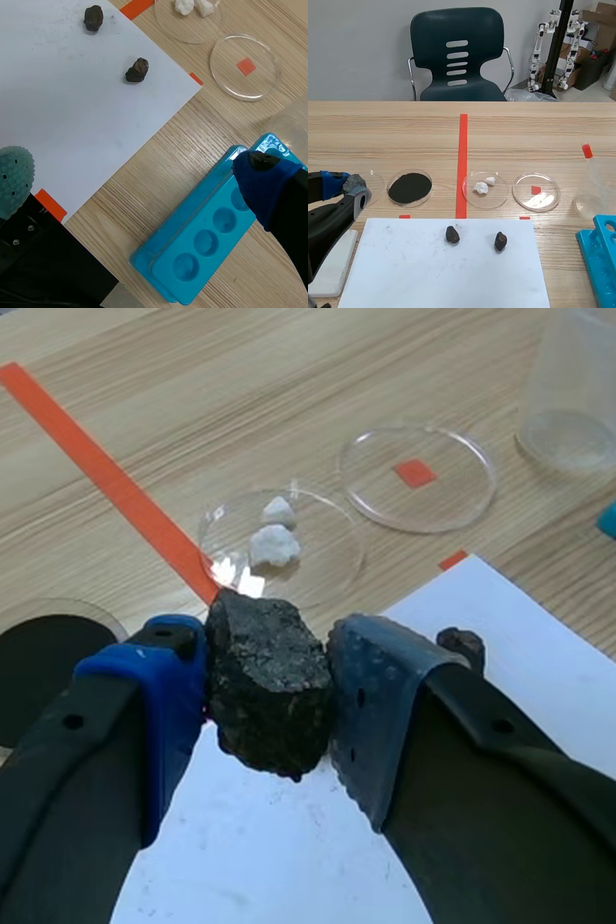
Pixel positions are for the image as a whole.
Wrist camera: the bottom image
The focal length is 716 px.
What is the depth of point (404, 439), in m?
0.445
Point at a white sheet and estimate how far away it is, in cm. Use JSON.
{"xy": [307, 919], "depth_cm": 28.4}
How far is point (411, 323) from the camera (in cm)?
51.9
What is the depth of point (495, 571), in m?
0.383
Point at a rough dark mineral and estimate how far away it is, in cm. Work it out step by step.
Pixel: (265, 658)
Opposite edges: (210, 686), (332, 680)
Size in pixels = sqrt((332 - 210)^2 + (686 - 680)^2) = 122 px
Real size ≈ 2.5 cm
Distance from the camera = focal length * real size / size in pixels = 716 * 2.5 / 122 = 14.7 cm
